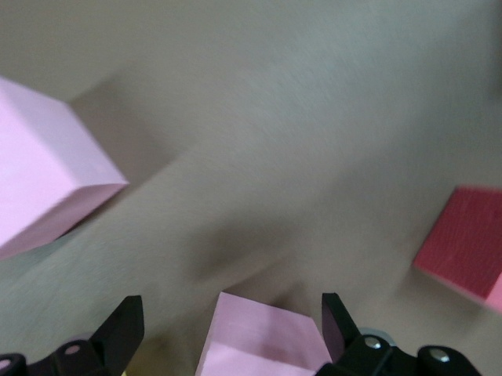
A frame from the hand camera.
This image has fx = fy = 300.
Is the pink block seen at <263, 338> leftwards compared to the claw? no
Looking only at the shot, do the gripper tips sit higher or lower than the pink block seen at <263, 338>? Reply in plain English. The gripper tips are higher in the shot.
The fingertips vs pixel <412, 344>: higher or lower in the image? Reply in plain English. In the image, the fingertips appear higher than pixel <412, 344>.
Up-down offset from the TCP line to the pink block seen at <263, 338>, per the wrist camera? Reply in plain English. Looks like 0.5 inches down.
